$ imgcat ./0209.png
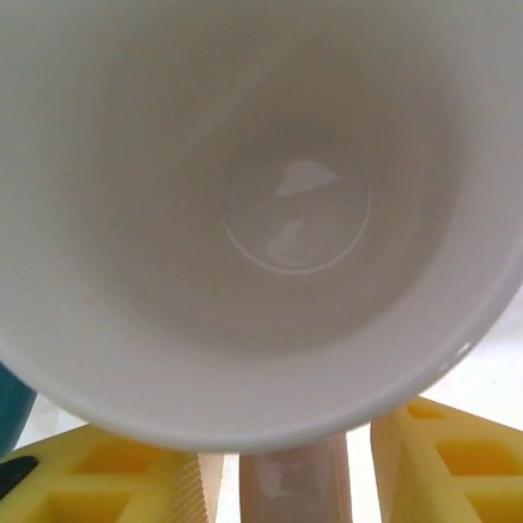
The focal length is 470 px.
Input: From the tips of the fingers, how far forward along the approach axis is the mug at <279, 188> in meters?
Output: 0.066 meters
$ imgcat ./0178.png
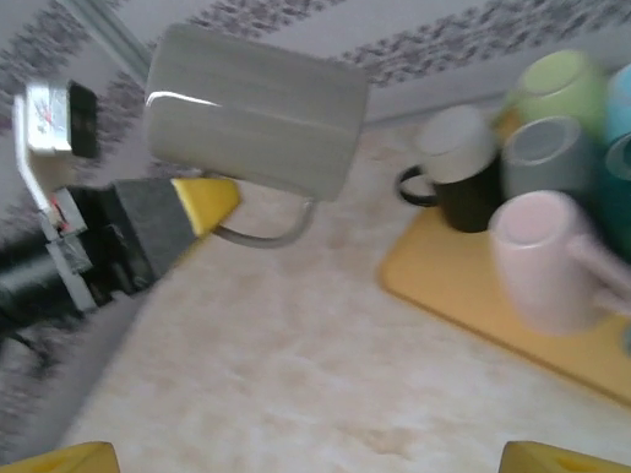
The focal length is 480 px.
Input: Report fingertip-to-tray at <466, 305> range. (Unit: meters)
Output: 0.390 meters
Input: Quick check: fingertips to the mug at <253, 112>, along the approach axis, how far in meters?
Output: 0.198 meters
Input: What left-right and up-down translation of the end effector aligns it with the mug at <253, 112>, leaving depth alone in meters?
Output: left by 0.028 meters and up by 0.043 meters
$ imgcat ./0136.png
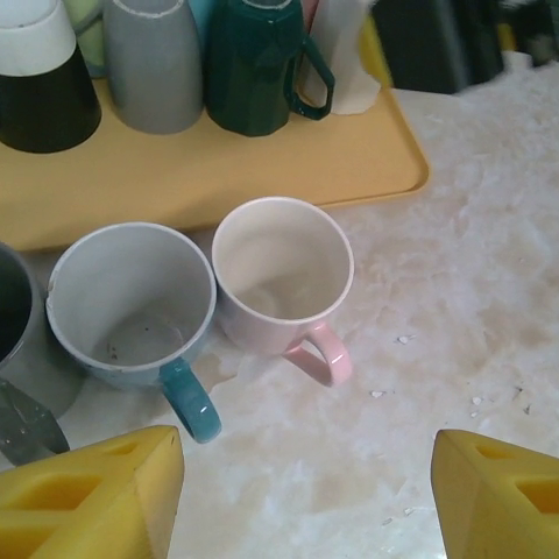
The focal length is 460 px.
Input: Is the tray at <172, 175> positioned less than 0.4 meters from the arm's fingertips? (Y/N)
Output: Y
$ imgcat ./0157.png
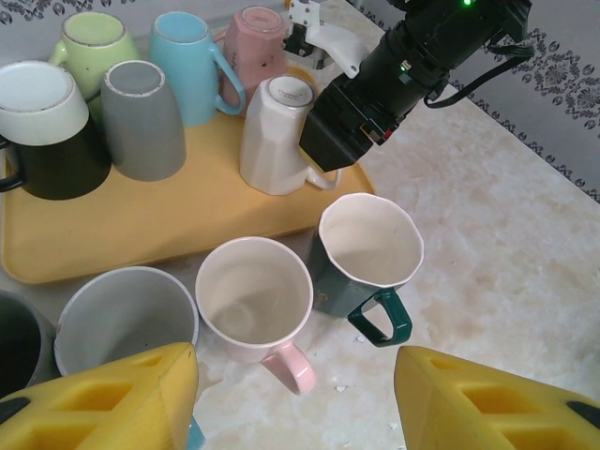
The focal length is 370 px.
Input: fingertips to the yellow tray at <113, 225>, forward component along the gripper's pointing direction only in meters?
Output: 0.258 meters
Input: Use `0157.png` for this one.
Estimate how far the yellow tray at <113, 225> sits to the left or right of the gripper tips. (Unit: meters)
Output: left by 0.181 meters
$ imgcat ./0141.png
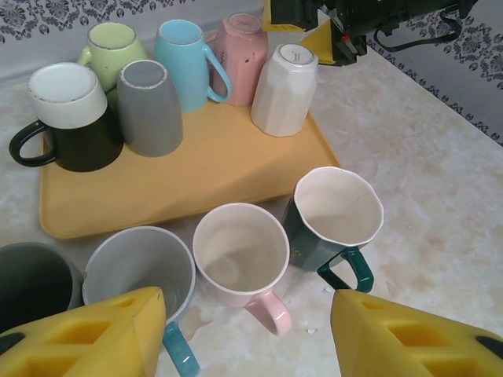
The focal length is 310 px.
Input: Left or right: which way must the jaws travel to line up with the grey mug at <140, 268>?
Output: left
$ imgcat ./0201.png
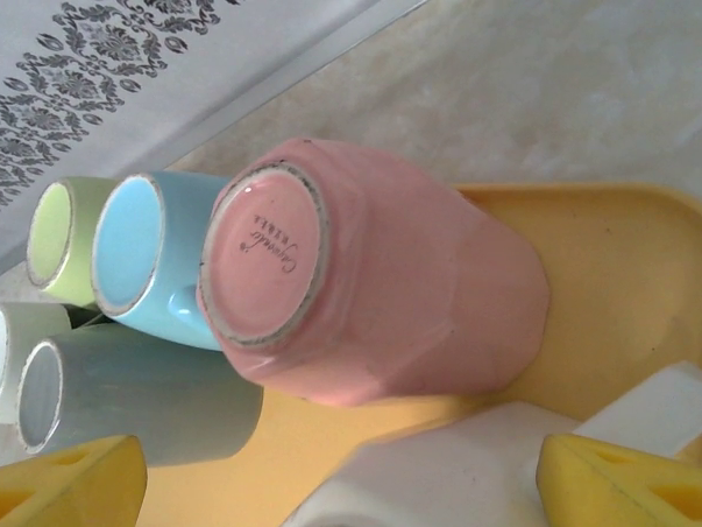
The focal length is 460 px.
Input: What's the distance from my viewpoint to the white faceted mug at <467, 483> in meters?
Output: 0.091 meters
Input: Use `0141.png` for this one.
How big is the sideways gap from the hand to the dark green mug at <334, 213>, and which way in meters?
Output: right by 0.093 meters
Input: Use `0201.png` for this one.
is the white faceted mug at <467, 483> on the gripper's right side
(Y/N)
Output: Y
